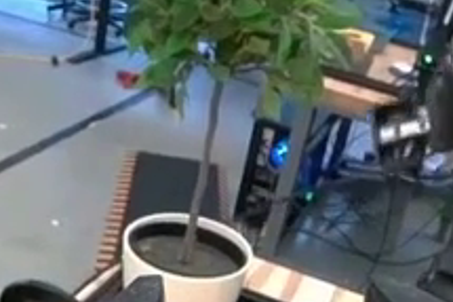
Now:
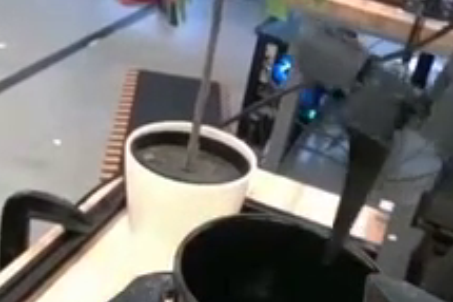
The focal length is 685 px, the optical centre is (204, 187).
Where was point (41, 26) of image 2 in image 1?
[43, 107]
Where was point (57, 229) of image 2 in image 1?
out of view
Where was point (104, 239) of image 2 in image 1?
out of view
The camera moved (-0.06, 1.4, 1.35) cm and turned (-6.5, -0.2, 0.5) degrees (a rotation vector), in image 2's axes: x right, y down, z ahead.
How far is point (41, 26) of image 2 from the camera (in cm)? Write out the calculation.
Match in image 1: (43, 107)
Lens distortion: small
With the camera's turn undone = (43, 107) rotated by (6.5, 0.2, -0.5) degrees = (41, 28)
Shift in y = 28 - 26 = 2 px, too small to triangulate
Depth: about 405.0 cm
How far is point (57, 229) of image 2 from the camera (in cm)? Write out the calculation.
Match in image 1: out of view, so can't triangulate
Depth: about 76.5 cm
